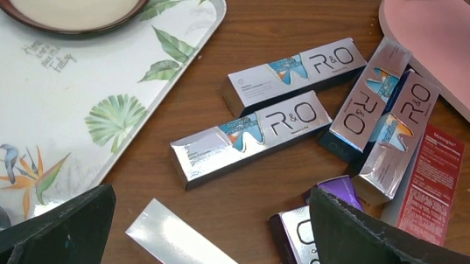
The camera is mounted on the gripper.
Query: In the camera view, which horizontal direction from the red box at (430, 188) is the gripper in?
Result: Left
Query: If the robot picked up the tray at (49, 109), which horizontal direction would it need to carry it to reach the red box at (430, 188)?
Result: Right
Query: In the image, should the red box at (430, 188) move up or down to reach the tray at (49, 109)?
Result: Up
